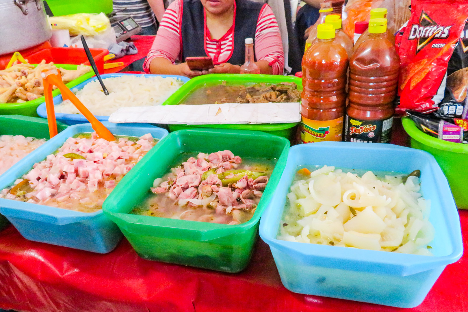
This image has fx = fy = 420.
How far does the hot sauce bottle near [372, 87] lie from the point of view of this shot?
Approx. 76.9 centimeters
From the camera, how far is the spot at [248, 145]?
Approx. 93.4 centimeters
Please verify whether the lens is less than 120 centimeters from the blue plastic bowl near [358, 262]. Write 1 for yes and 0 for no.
1
